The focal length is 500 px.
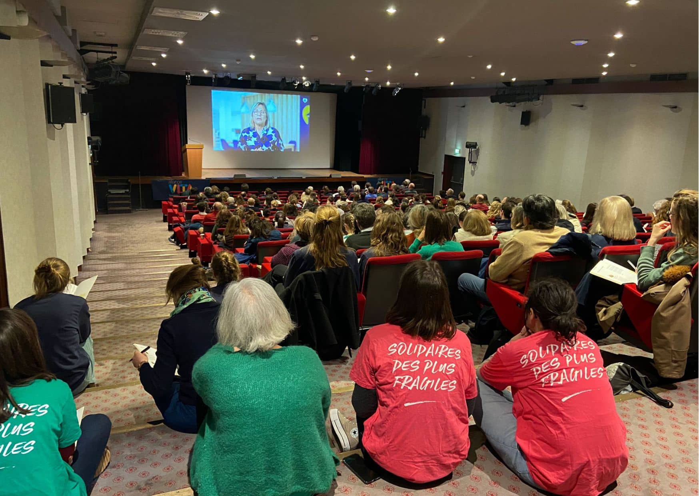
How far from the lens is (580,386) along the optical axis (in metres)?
1.90

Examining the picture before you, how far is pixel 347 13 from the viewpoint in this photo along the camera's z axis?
6375 mm

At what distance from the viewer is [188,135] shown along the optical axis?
1861cm

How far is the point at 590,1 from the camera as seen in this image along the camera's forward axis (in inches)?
206

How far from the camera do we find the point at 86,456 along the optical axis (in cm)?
194

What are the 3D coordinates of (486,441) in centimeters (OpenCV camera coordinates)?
(64, 91, 235)

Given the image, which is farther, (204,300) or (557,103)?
(557,103)

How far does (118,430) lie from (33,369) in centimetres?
96

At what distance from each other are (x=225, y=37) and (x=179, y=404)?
25.3 feet

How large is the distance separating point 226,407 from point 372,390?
626 millimetres

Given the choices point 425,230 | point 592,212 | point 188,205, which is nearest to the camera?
point 425,230

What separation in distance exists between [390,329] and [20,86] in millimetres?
4573

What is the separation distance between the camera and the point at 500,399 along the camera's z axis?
2277 millimetres

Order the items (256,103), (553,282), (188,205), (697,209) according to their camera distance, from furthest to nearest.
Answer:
(256,103) > (188,205) > (697,209) > (553,282)

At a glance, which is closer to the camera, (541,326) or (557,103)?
(541,326)

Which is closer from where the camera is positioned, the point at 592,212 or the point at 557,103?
the point at 592,212

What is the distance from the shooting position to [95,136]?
15.5 m

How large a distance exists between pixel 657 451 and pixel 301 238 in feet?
8.95

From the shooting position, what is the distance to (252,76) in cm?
1683

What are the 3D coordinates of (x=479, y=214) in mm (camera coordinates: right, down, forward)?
(1285, -334, 4957)

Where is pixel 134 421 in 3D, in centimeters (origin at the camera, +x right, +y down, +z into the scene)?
(-120, 96, 279)

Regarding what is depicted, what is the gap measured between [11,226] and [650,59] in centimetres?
1003

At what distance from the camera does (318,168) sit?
21312mm
